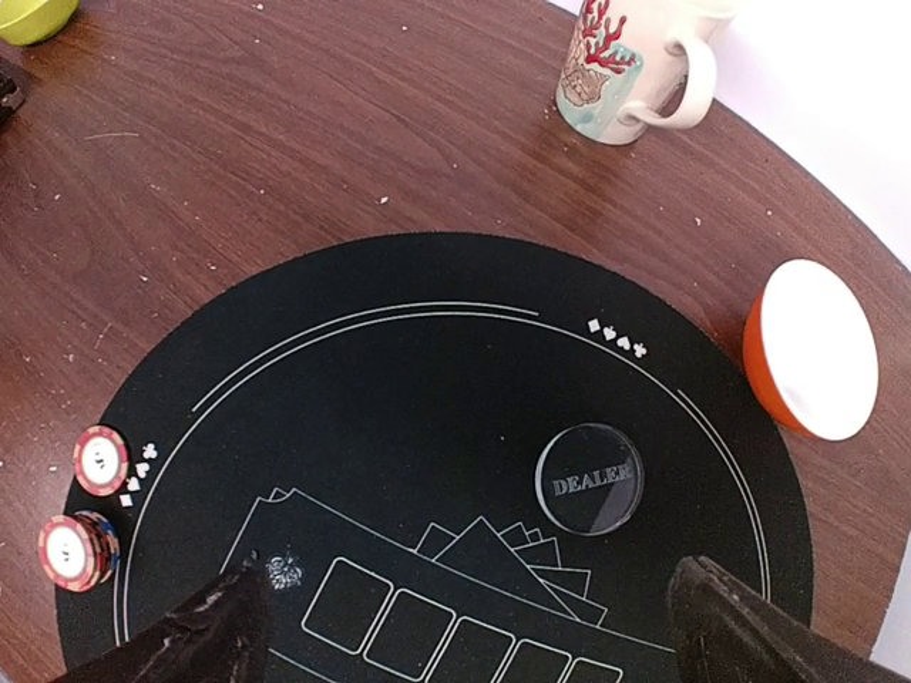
Would it be wrong to say the patterned mug is in the left half of the picture?
Yes
On a centred gripper, which side is a bumper pad against the orange-and-white bowl near (812,362) least needed, right or left?
Left
Which side of centre, left or right, is the only one the patterned mug is absent from?
Left
